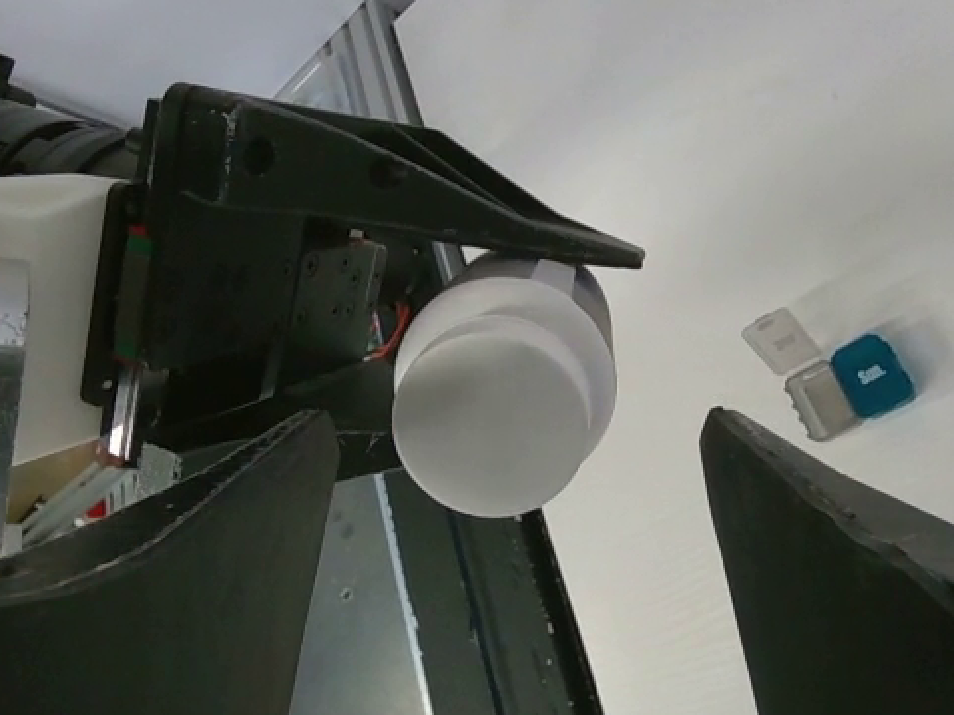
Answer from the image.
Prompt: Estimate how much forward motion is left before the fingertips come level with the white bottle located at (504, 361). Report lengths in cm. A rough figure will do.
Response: 1

